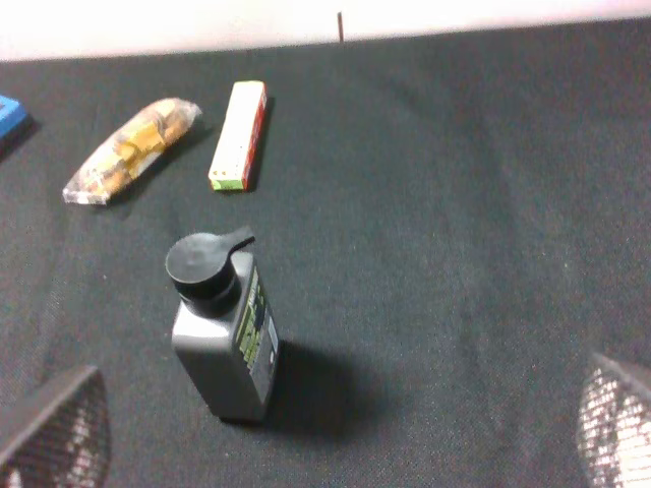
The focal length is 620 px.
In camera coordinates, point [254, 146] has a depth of 562 millimetres.
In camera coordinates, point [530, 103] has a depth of 576 millimetres.
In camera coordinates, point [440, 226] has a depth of 492 millimetres.
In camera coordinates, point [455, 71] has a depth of 615 millimetres.
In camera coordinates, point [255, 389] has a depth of 373 millimetres.
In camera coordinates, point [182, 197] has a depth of 536 millimetres.
